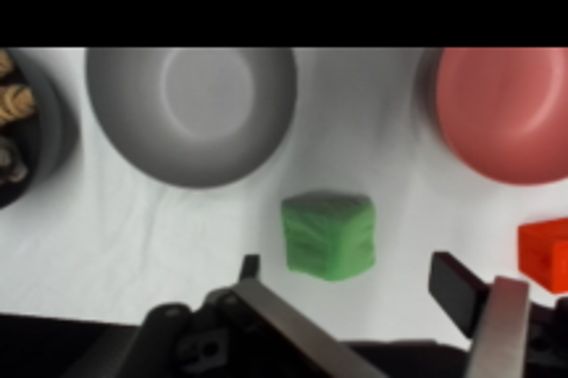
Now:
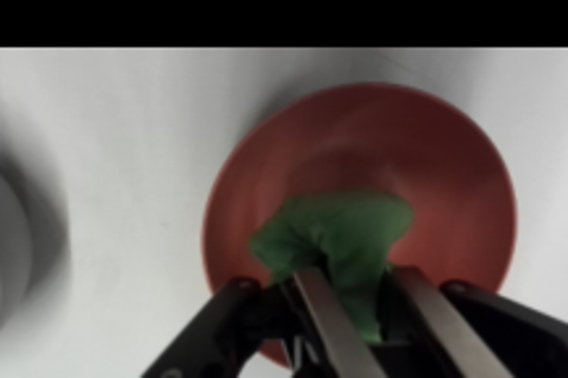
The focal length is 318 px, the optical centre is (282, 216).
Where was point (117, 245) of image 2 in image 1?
[327, 106]
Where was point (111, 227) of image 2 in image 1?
[326, 91]
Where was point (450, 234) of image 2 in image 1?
out of view
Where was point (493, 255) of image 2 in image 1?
out of view
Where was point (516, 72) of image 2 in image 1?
out of view
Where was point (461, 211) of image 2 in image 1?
out of view
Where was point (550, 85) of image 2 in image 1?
out of view
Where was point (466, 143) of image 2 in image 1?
out of view
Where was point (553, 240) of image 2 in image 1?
out of view
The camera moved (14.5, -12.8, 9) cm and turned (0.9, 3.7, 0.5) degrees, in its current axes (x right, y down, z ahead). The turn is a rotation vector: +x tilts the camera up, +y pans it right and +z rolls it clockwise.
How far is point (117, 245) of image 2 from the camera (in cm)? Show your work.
Same point in image 1: (327, 106)
Lens distortion: small
Corrected for the turn = (327, 106) rotated by (-0.9, -3.7, -0.5) degrees = (305, 112)
Shift in x = 305 − 117 = 188 px
Pixels from centre = 305 − 282 = 23 px
Depth = (focal length × move right − pixels from centre × move ahead) / shift = (318 × 14.5 − 23 × 9) / 188 = (4611 − 207) / 188 = 4404 / 188 = 23.4 cm
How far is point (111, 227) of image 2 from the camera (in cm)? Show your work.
Same point in image 1: (326, 91)
Lens distortion: small
Corrected for the turn = (326, 91) rotated by (-0.9, -3.7, -0.5) degrees = (304, 97)
Shift in x = 304 − 111 = 193 px
Pixels from centre = 304 − 282 = 22 px
Depth = (focal length × move right − pixels from centre × move ahead) / shift = (318 × 14.5 − 22 × 9) / 193 = (4611 − 198) / 193 = 4413 / 193 = 22.9 cm
